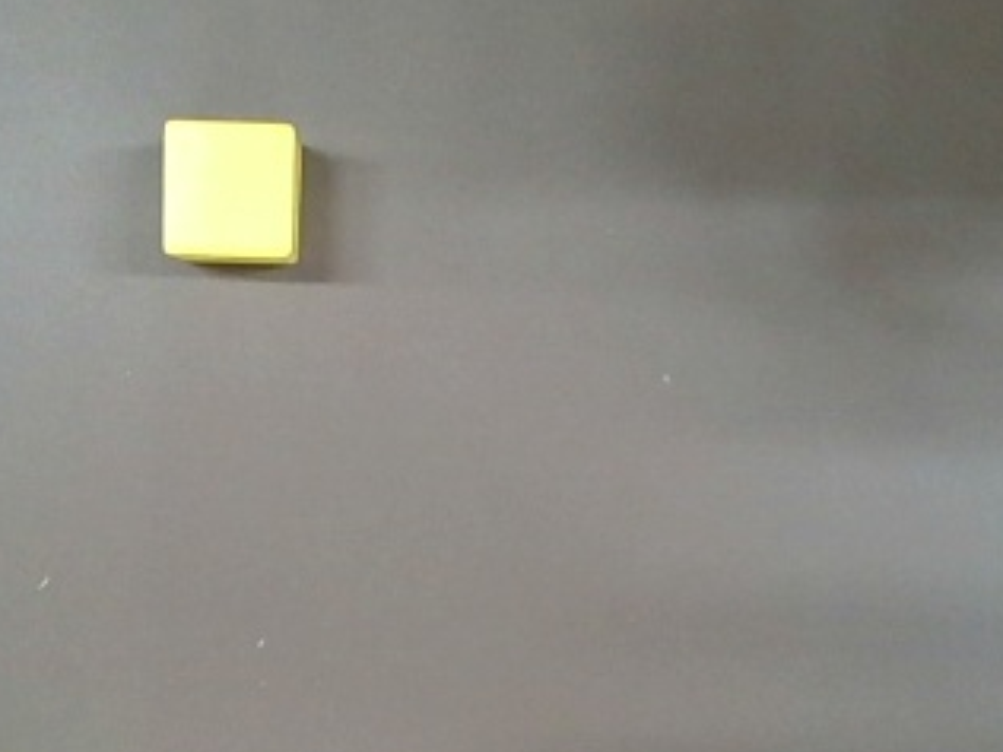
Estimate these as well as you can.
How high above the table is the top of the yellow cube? 0.048 m
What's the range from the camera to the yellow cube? 0.463 m
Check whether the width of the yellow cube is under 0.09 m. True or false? true
